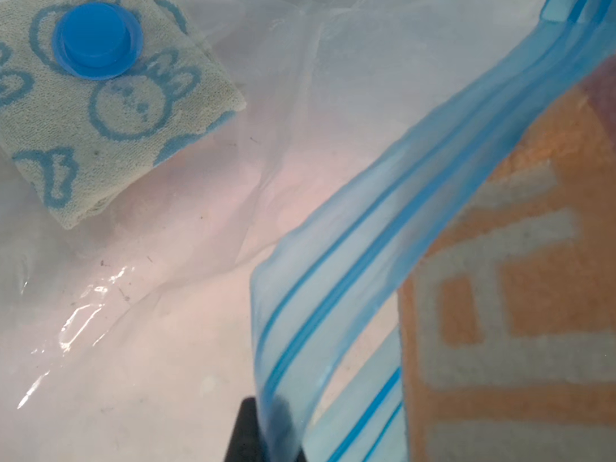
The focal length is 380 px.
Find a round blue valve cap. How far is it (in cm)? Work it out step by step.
Location: (97, 40)
Edges: (91, 79), (104, 2)
Size in pixels = √((104 − 91)² + (79 − 2)²) = 78 px
Actual size ≈ 4.6 cm
Distance = focal length × actual size ÷ size in pixels = 380 × 4.6 ÷ 78 = 22.4 cm
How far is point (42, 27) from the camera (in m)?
0.23
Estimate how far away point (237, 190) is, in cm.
27.7
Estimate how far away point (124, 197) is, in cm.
24.9
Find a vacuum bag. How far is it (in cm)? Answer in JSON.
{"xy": [144, 234], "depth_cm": 24.9}
